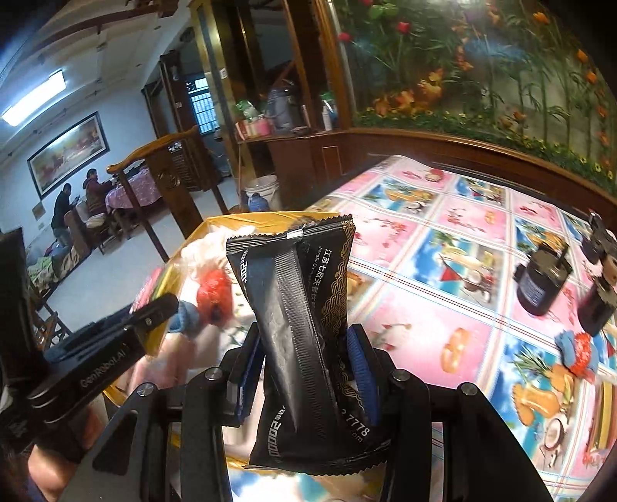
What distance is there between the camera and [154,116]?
3257mm

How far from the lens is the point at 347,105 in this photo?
1.231m

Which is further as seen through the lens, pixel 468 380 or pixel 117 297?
pixel 117 297

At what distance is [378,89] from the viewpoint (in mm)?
1065

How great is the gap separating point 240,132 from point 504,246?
2.102 meters

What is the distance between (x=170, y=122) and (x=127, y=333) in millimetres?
4836

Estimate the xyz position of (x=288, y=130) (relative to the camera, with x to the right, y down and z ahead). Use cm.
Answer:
(-11.3, -96.6, 148.7)

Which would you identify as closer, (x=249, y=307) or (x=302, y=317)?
(x=302, y=317)

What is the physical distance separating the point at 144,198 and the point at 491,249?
383.6 centimetres

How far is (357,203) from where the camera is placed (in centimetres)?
42.7

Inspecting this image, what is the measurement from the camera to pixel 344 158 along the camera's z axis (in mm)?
1453

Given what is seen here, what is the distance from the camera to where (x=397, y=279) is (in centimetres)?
27.5

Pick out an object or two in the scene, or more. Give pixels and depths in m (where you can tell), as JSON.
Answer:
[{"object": "upright black packet", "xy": [297, 278], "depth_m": 0.101}, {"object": "black cylinder", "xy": [540, 282]}]

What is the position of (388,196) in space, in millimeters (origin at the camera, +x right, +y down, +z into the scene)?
(168, -140, 440)

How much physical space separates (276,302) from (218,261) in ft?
0.736

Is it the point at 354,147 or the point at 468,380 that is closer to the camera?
the point at 468,380

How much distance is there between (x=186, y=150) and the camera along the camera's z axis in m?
3.062

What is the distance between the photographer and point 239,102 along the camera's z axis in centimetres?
168.7
